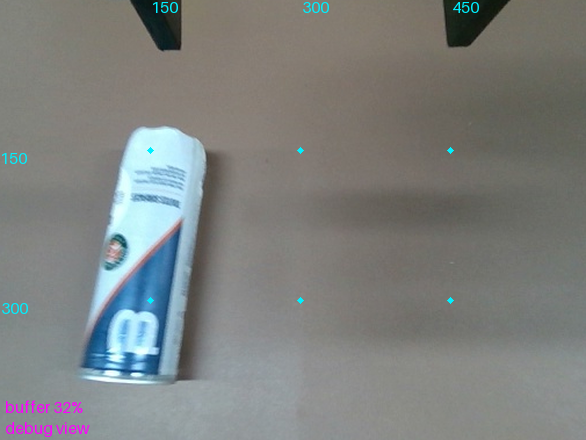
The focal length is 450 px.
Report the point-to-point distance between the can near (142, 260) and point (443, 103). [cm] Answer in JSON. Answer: {"value_cm": 33.6}
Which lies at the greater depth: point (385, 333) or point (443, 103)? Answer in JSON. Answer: {"value": "point (443, 103)"}
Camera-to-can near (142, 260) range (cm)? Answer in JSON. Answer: {"value_cm": 35.3}
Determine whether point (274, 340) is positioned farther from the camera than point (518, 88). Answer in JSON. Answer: {"value": false}
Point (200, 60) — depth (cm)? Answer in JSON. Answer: {"value_cm": 49.0}
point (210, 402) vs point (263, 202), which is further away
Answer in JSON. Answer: {"value": "point (263, 202)"}
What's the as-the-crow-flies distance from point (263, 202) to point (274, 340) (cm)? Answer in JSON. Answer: {"value_cm": 12.9}
